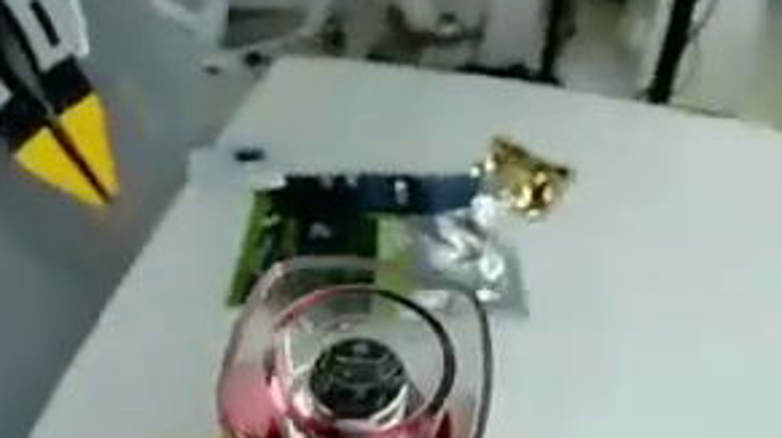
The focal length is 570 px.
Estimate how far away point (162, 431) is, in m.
0.234
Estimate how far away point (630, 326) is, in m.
0.278
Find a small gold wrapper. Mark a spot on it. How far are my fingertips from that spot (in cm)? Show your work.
Where the fingertips would meet: pixel (397, 420), depth: about 12.8 cm
Small gold wrapper: pixel (525, 181), depth: about 37.1 cm
Forward = object depth - fingertip depth = 37.1 - 12.8 = 24.3 cm
Right of the fingertips: about 10.7 cm
Down from the fingertips: about -6.0 cm
Total distance = sqrt(forward^2 + right^2 + down^2) = sqrt(24.3^2 + 10.7^2 + (-6.0)^2) = 27.2 cm
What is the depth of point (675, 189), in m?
0.370
